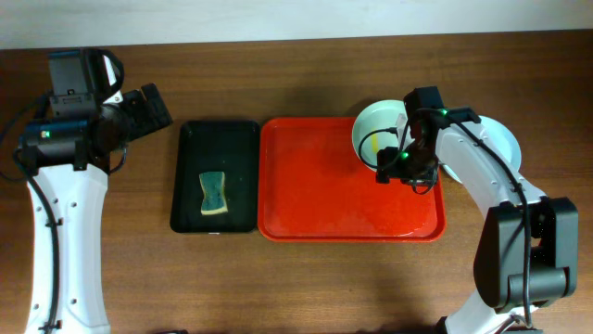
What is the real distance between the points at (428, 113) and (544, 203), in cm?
22.4
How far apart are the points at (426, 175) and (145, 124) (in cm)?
50.8
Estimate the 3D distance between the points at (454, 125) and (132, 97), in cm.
46.7
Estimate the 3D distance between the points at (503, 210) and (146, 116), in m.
0.487
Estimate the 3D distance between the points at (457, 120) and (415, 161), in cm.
14.0
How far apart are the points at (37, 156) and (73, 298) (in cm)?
14.9
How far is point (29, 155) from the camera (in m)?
0.431
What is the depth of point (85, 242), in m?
0.419
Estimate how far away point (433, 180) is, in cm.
80.1
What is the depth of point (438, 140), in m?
0.628
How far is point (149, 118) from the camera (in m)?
0.619
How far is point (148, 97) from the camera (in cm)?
63.8
